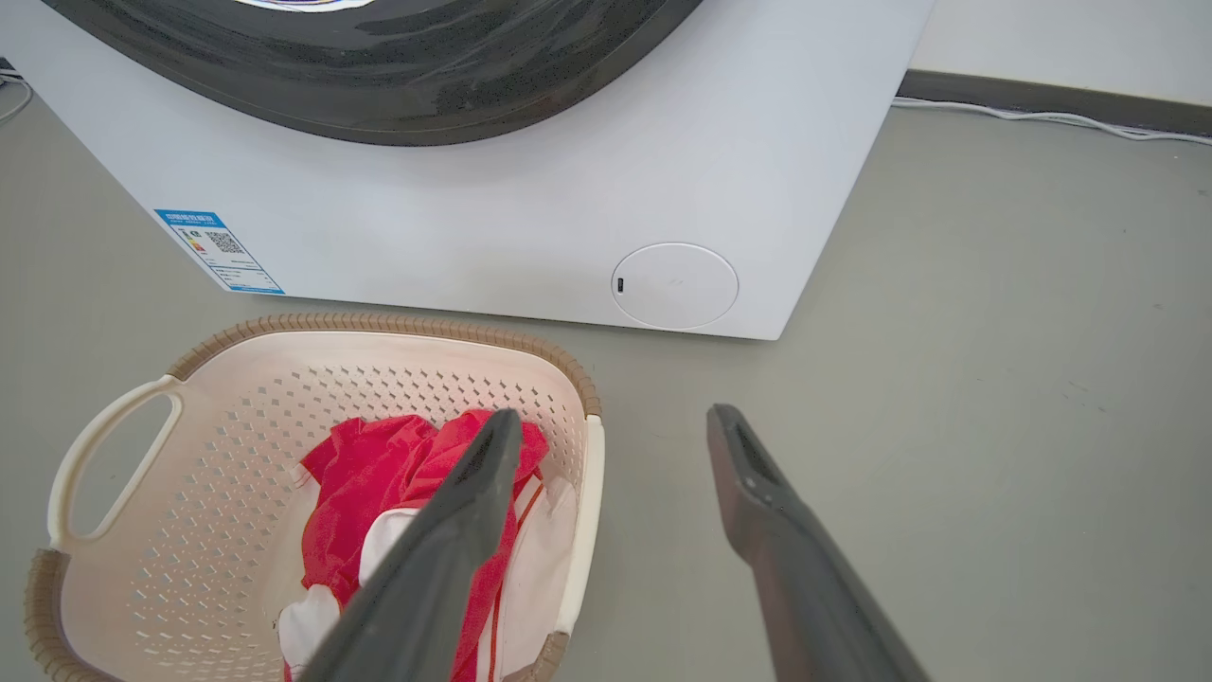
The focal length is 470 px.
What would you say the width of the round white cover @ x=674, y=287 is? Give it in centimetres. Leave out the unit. 10.7
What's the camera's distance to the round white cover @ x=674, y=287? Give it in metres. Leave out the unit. 0.396
